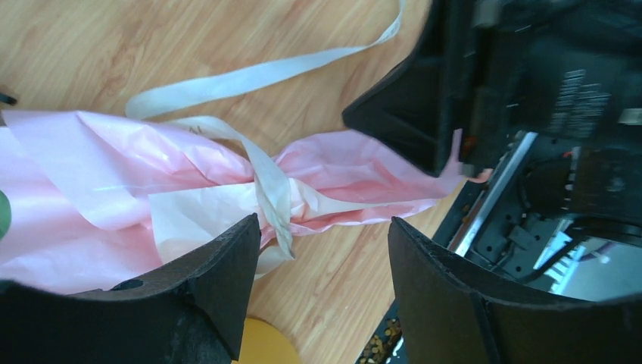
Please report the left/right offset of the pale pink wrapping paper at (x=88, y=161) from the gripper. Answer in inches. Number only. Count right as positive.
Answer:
-7.1
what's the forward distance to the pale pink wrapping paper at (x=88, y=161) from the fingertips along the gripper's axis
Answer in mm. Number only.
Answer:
87
